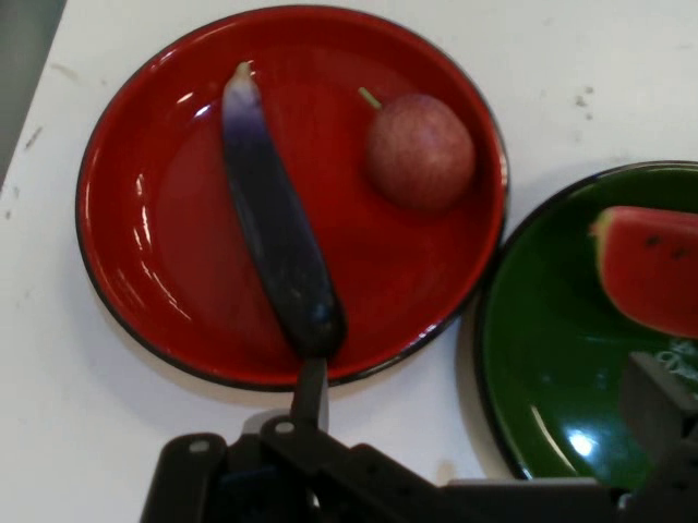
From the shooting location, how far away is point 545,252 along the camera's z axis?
0.362 metres

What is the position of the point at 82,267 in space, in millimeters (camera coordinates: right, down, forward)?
(-160, 4, 398)

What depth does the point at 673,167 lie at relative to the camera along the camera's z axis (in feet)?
1.192

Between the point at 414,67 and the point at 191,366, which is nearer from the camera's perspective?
the point at 191,366

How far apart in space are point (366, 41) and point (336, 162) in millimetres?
80

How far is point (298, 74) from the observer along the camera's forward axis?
1.421ft

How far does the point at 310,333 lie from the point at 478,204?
121 millimetres

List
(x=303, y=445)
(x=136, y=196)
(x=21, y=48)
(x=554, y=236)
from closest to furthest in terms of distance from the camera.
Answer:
(x=303, y=445)
(x=554, y=236)
(x=136, y=196)
(x=21, y=48)

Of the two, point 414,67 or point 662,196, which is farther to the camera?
point 414,67

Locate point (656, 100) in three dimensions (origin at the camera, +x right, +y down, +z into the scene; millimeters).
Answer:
(191, -100, 416)

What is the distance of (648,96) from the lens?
0.417 m

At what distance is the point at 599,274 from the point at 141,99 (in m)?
0.282

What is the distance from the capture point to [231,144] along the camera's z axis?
1.257 feet

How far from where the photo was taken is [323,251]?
0.389 metres

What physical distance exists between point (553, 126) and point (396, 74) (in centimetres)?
10.4

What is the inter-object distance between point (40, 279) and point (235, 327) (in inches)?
4.89

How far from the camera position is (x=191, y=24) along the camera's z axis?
1.523 ft

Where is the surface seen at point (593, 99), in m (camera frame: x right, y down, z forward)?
(0.154, -0.102, 0.419)

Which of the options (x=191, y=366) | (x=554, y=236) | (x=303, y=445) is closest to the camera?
(x=303, y=445)

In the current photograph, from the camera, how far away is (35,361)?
37.8 cm

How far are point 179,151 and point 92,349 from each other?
5.19 inches

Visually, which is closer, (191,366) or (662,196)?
(191,366)

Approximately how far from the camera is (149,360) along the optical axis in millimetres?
374
